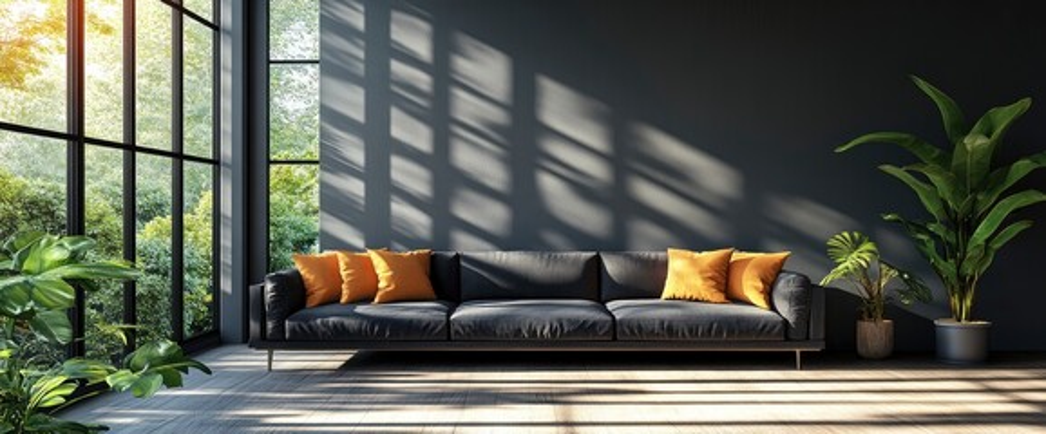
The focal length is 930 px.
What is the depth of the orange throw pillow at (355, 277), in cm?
610.2
